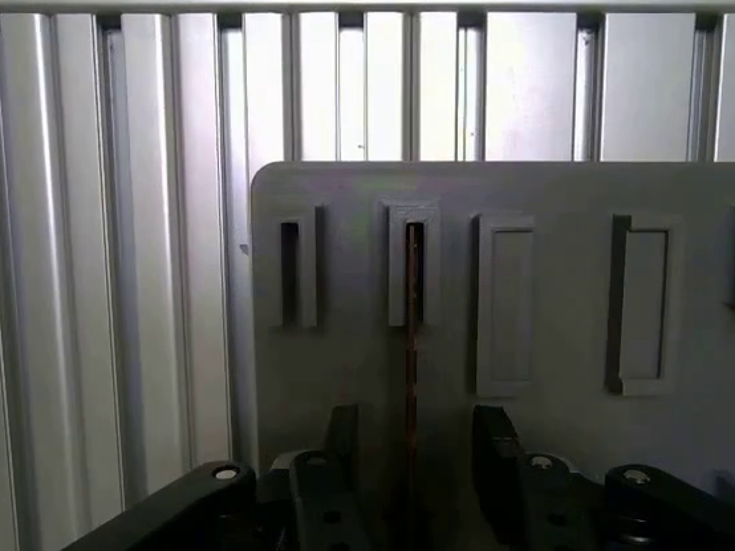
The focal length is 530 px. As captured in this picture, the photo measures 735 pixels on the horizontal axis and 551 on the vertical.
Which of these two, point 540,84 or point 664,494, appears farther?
point 540,84

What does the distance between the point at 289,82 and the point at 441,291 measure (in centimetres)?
8.5

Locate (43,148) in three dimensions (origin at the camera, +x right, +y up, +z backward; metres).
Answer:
(-0.110, 0.043, -0.178)

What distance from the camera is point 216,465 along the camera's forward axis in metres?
0.109

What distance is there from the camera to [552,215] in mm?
169

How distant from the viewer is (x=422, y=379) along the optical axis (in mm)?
175

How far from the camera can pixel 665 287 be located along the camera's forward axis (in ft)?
0.538

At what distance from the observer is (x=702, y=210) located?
168mm

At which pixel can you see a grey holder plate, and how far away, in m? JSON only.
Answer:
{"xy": [560, 189], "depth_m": 0.168}

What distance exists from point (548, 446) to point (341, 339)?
80 millimetres

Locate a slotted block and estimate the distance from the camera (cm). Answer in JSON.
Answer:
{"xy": [394, 264], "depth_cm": 15.4}

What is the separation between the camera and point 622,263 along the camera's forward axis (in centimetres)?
16.6

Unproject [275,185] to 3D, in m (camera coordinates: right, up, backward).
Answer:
(-0.029, 0.029, -0.168)

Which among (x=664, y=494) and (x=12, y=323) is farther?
(x=12, y=323)

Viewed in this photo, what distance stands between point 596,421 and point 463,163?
98 millimetres

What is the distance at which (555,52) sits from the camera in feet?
0.565

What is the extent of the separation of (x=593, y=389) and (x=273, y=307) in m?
0.110

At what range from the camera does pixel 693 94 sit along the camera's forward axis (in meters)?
0.174
